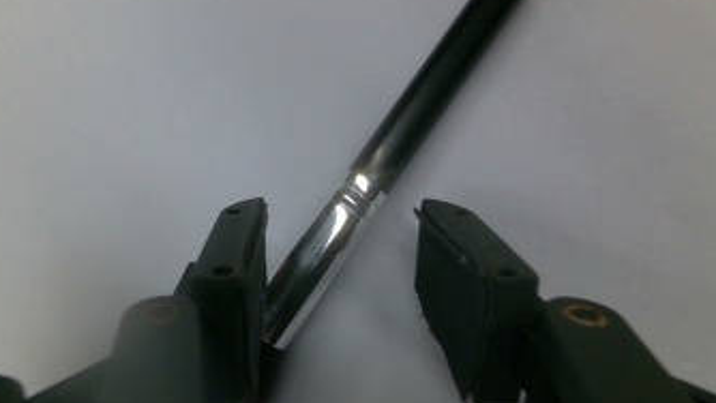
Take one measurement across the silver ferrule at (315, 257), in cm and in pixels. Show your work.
True size ~ 1.2 cm
Edges: (296, 244), (336, 273)
Size in the image = sqrt((336 - 296)**2 + (273 - 244)**2) = 49 px
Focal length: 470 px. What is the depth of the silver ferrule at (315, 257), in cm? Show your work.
Distance from the camera = focal length * true size / size in the image = 470 * 1.2 / 49 = 11.5 cm
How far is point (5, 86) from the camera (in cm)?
15.9
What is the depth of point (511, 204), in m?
0.117
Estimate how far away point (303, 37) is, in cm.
13.8
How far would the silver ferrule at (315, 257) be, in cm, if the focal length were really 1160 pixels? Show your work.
Distance from the camera = focal length * true size / size in the image = 1160 * 1.2 / 49 = 28.4 cm
